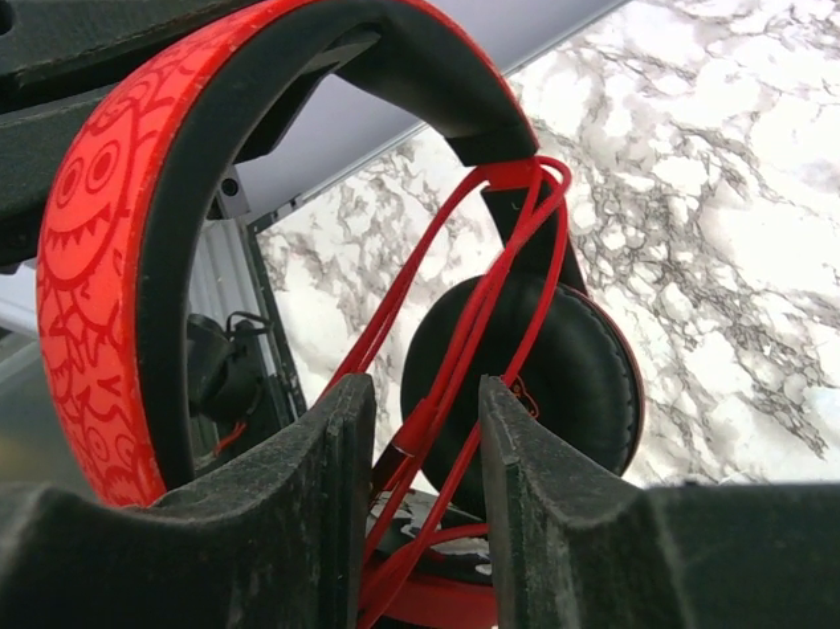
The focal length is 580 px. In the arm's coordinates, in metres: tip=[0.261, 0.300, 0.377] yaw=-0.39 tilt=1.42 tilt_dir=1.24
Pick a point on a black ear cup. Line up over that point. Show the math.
Black ear cup: at (577, 389)
Spot straight below the gripper: (599, 564)
Error right in the picture ≈ 0.033 m, after correcting for the viewing angle (in raw pixels, the point is left of the landing spot)
Error up in the picture ≈ 0.016 m
Picture right, in the arm's axes = (cos(yaw), sin(yaw)) = (cos(-0.39), sin(-0.39)) = (0.925, -0.380)
Picture up, in the arm's axes = (-sin(yaw), cos(yaw)) = (0.380, 0.925)
Move = error right · picture right + error up · picture up = 0.033 · (0.925, -0.380) + 0.016 · (0.380, 0.925) = (0.037, 0.002) m
Target = tip + move = (0.261, 0.300) + (0.037, 0.002) = (0.298, 0.302) m
Length of the move = √(0.037² + 0.002²) = 0.037 m
Lined up already (within 0.02 m)? 0.037 ≥ 0.02, so no
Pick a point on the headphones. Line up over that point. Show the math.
Headphones: at (198, 113)
Spot straight below the gripper: (599, 564)
Error right in the picture ≈ -0.010 m
Error up in the picture ≈ 0.019 m
Picture right, in the arm's axes = (cos(yaw), sin(yaw)) = (cos(-0.39), sin(-0.39)) = (0.925, -0.380)
Picture up, in the arm's axes = (-sin(yaw), cos(yaw)) = (0.380, 0.925)
Move = error right · picture right + error up · picture up = -0.010 · (0.925, -0.380) + 0.019 · (0.380, 0.925) = (-0.002, 0.021) m
Target = tip + move = (0.261, 0.300) + (-0.002, 0.021) = (0.259, 0.321) m
Length of the move = √((-0.002)² + 0.021²) = 0.021 m
Lined up already (within 0.02 m)? 0.021 ≥ 0.02, so no
